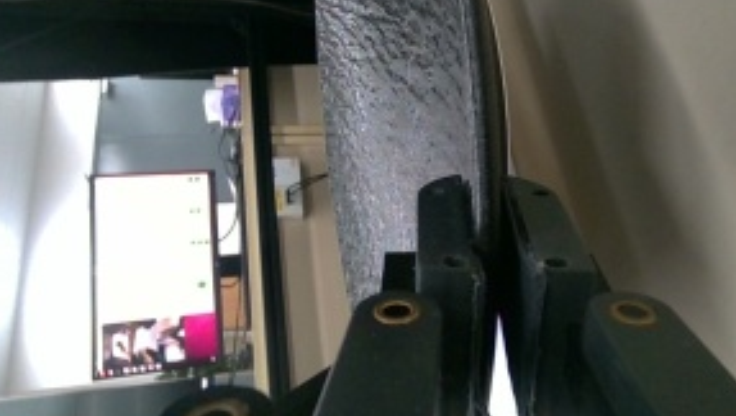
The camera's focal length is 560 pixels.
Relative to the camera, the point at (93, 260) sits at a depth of 165 cm.
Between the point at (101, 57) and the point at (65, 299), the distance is 234 cm.
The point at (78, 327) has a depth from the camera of 307 cm.
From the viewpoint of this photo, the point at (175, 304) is 168 cm away.
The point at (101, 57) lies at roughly 121 cm from the camera.
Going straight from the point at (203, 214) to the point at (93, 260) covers 32 cm.
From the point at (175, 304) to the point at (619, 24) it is 168 cm.
